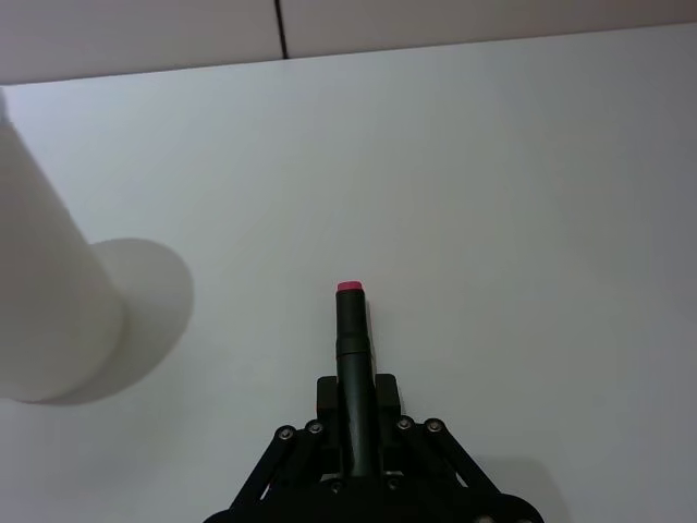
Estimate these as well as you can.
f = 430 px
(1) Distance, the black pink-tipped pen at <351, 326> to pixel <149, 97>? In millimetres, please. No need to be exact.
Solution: approximately 262 millimeters
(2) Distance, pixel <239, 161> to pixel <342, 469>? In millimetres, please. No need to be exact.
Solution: approximately 202 millimeters
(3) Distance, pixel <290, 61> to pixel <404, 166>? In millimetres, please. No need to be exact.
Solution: approximately 145 millimeters
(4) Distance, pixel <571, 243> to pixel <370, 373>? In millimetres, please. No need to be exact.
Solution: approximately 145 millimeters
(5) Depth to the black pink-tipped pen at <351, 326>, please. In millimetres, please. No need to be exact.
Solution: approximately 180 millimeters
